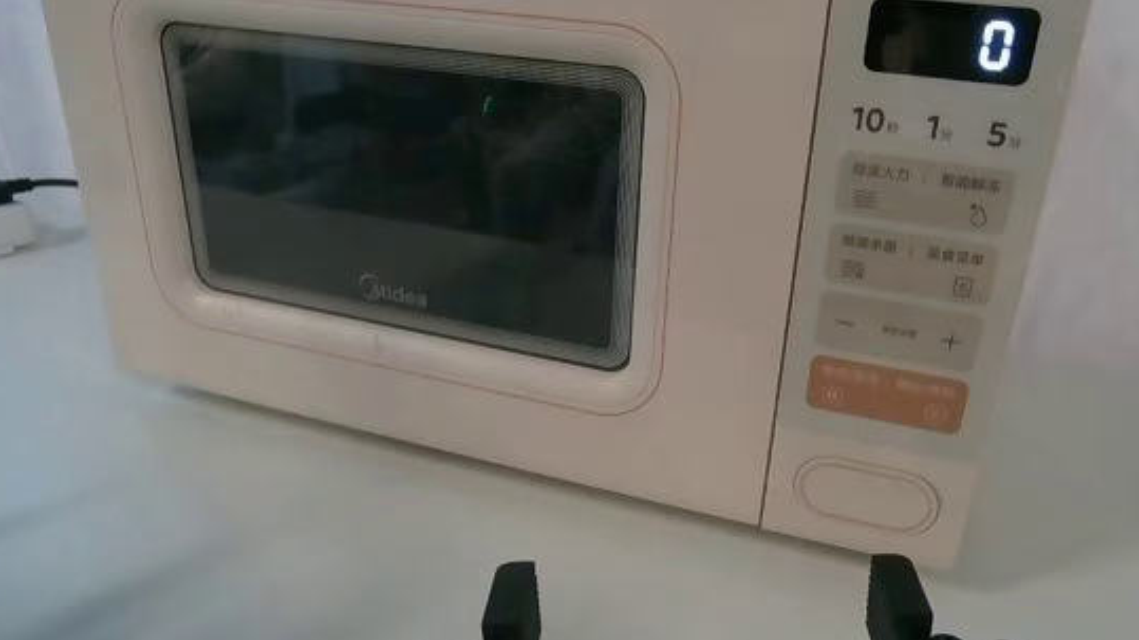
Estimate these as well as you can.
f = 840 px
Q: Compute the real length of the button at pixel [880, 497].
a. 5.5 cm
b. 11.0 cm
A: a
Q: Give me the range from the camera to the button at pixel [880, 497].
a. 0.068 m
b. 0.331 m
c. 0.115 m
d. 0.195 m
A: b
